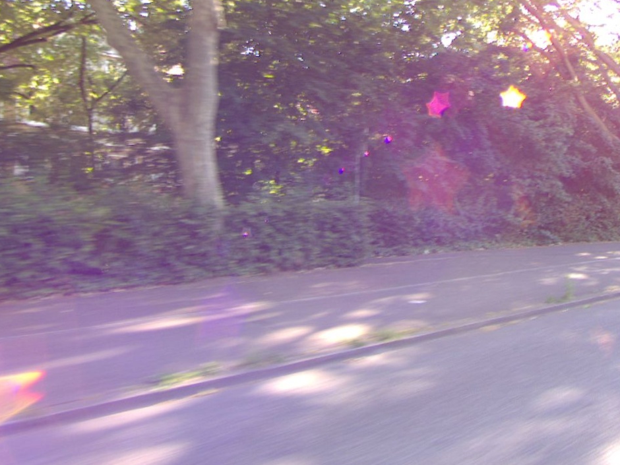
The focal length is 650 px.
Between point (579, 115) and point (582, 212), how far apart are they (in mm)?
2984

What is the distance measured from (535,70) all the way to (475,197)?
15.5 feet

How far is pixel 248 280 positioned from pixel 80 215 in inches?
109

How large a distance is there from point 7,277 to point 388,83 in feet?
37.4

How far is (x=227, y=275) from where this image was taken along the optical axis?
10647 mm

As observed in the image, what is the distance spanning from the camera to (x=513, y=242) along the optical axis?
19.3 m

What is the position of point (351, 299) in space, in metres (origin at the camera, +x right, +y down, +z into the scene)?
(0.56, 0.87, 9.05)

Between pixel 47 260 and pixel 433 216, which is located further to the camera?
pixel 433 216

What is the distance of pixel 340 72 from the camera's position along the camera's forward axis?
51.7ft

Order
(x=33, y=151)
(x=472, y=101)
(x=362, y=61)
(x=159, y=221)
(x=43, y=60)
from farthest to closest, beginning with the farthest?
(x=43, y=60) → (x=472, y=101) → (x=362, y=61) → (x=33, y=151) → (x=159, y=221)

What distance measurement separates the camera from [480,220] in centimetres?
1917

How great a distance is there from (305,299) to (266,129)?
539 cm

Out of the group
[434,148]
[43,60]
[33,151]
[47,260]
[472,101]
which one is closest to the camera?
[47,260]

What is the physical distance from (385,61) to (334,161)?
2819 millimetres

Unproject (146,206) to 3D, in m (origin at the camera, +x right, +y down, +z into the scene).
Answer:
(-2.45, -0.38, 9.72)

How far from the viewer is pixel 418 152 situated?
57.5 feet

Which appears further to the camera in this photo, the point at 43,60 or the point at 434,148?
the point at 43,60

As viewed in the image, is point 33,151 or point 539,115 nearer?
point 33,151

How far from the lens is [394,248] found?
1696 cm

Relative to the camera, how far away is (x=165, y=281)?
10012 mm

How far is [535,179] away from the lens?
773 inches

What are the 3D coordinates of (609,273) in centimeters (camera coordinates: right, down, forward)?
(554, 71, 1240)

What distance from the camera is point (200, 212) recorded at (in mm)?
10738
